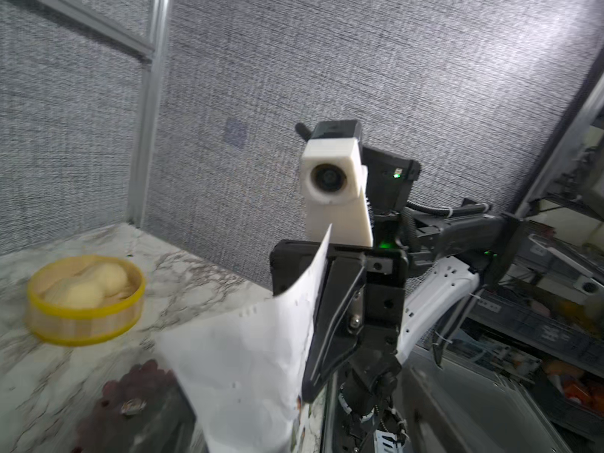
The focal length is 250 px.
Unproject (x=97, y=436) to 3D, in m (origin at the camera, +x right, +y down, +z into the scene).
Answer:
(-0.210, 0.201, 0.249)

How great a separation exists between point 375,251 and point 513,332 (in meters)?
2.11

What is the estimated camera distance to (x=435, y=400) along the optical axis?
72 mm

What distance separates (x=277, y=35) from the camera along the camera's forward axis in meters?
0.62

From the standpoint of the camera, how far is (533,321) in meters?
1.64

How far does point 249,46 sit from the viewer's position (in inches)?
25.08

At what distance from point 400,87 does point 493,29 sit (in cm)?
20.1

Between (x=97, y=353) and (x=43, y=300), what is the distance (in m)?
0.11

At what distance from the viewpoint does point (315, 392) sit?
0.405ft

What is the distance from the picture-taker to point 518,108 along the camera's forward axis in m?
0.58

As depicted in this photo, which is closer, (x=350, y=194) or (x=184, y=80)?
(x=350, y=194)

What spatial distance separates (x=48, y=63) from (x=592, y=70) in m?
1.08

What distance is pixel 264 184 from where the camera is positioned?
28.33 inches

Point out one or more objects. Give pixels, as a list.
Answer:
- clear red-grape box [133, 395]

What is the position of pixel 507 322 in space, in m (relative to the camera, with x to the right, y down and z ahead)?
(1.340, 0.589, 1.670)

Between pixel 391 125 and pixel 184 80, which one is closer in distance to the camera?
pixel 391 125

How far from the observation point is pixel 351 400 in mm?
448
